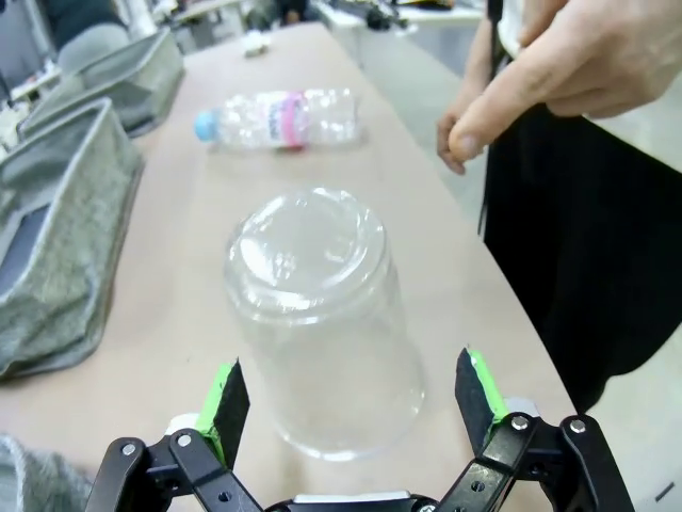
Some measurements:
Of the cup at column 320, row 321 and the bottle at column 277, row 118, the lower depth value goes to the cup.
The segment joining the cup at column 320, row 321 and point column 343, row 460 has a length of 3.9 inches.
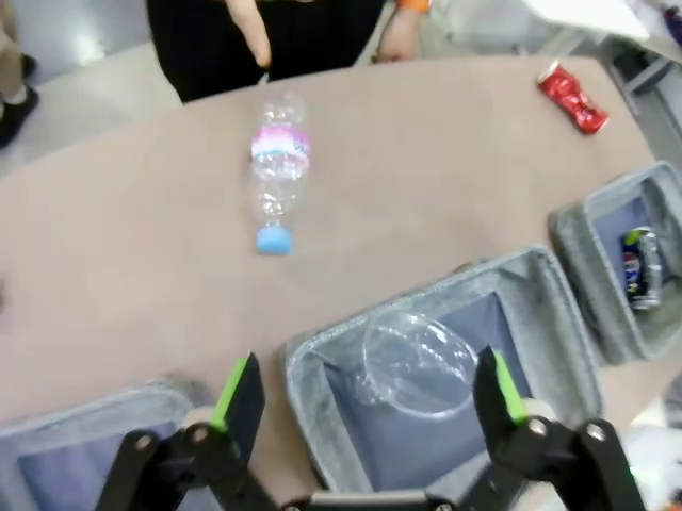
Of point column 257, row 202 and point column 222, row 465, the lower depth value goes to point column 222, row 465.
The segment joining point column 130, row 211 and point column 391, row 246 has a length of 10.8 inches.
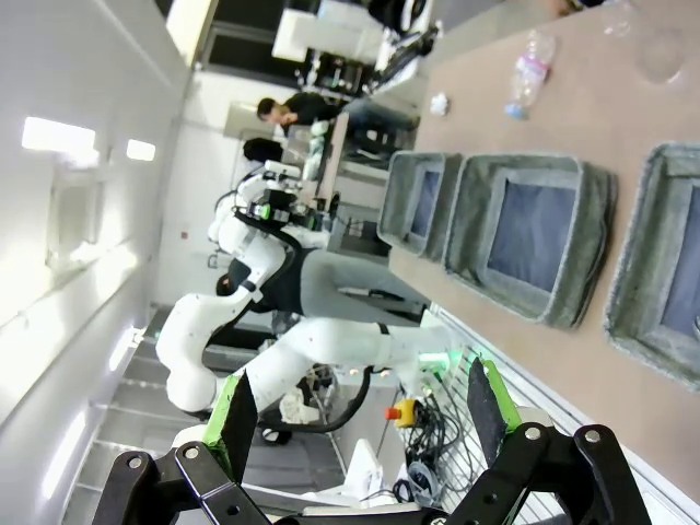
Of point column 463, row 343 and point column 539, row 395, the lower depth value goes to point column 539, row 395.
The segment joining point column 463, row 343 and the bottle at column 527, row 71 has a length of 25.7 inches.
